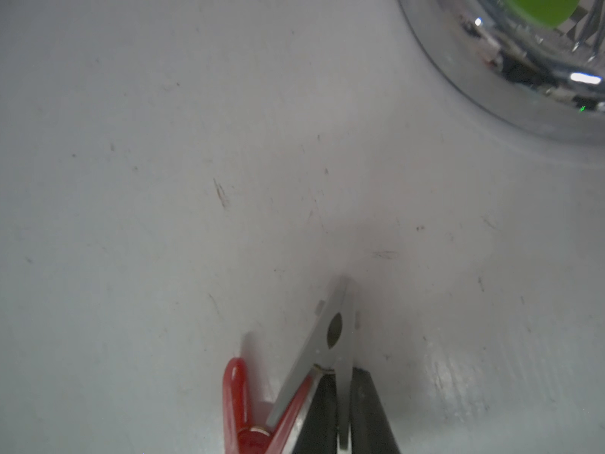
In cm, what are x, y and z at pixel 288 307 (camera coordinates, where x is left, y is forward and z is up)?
(0.5, 9.6, -2.8)

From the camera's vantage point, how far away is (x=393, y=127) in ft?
0.301

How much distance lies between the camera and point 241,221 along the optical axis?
0.324ft

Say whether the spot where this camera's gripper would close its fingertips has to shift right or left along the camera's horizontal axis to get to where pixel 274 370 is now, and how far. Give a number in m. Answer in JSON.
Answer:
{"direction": "left", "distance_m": 0.020}

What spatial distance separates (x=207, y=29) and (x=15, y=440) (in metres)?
0.177

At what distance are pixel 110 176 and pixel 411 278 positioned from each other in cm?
12.2

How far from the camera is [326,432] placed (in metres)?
0.063

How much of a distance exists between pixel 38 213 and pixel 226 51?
99 mm

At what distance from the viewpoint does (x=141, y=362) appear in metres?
0.105

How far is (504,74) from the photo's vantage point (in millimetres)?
81

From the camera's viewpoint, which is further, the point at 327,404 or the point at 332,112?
the point at 332,112

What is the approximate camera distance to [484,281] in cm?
8.8

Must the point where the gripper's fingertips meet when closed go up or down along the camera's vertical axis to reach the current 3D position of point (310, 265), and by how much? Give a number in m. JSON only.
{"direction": "up", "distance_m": 0.039}

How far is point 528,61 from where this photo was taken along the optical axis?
7.7 centimetres

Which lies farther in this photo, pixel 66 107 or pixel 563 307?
pixel 66 107

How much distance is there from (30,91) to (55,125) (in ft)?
0.054

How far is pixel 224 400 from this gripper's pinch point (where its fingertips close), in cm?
4.1

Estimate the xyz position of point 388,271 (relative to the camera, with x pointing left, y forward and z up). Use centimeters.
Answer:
(-3.2, 9.2, -1.5)

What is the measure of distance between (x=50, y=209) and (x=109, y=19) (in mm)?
74

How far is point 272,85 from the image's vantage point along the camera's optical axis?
97 millimetres

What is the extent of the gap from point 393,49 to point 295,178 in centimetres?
5.6

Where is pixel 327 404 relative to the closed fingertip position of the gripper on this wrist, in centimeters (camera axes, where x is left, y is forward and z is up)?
(0.3, -2.0, 0.4)

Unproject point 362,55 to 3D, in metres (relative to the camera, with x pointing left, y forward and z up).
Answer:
(-0.022, 0.093, 0.058)

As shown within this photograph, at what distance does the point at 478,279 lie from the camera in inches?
3.46
